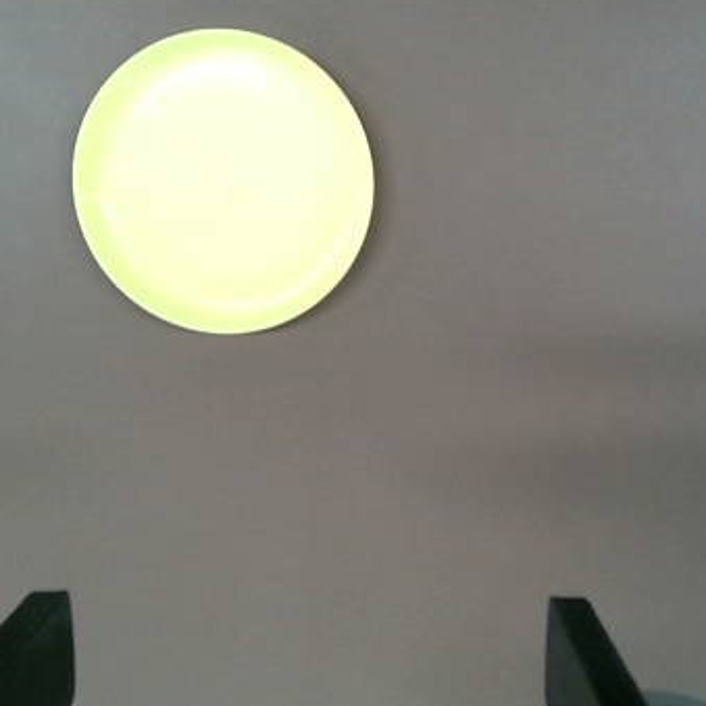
Question: the yellow plate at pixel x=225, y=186 less than 21cm from the end effector fingertips
Answer: No.

